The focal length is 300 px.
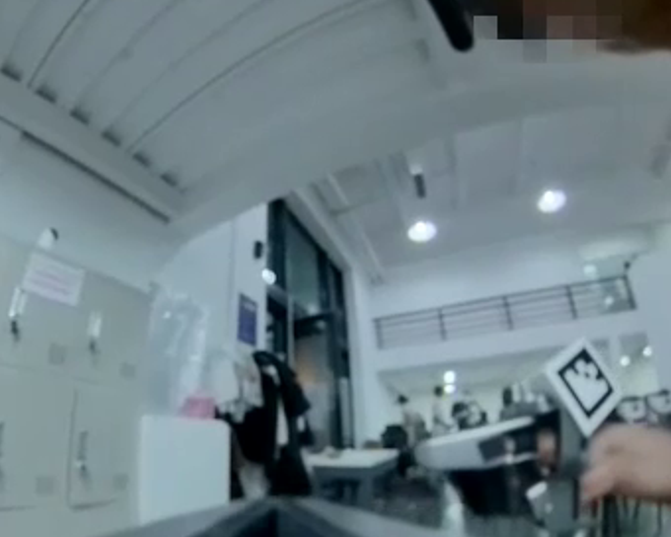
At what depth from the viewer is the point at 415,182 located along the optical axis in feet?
16.99

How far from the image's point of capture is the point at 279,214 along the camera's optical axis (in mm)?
4719

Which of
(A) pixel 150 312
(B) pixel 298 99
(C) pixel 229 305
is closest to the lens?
(A) pixel 150 312

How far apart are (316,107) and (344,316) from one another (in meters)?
4.95

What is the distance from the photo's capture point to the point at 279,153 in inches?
69.78

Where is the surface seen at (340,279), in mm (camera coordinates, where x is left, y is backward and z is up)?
(-114, -6776, -235)

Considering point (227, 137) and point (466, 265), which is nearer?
point (227, 137)

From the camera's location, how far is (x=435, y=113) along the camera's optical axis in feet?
4.94

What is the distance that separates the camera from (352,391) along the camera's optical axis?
5.51 meters

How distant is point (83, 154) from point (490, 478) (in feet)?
7.09

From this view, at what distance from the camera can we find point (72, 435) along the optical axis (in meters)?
0.63

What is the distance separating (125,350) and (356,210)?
5331 millimetres

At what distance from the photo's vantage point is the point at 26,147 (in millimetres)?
1124

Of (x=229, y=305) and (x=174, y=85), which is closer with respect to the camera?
(x=174, y=85)

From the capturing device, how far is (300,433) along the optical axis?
2.19m

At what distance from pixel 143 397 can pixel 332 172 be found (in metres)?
1.56

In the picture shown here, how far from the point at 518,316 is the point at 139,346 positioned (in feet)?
23.49

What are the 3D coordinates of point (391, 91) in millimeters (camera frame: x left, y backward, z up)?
(-306, -1535, 911)

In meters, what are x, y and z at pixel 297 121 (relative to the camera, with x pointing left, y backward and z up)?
(0.201, -1.781, 0.885)

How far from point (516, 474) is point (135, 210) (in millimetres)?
2224

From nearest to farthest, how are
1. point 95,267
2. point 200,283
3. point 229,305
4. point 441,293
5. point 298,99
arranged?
point 95,267
point 298,99
point 200,283
point 229,305
point 441,293

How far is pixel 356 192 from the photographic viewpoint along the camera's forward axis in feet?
18.27
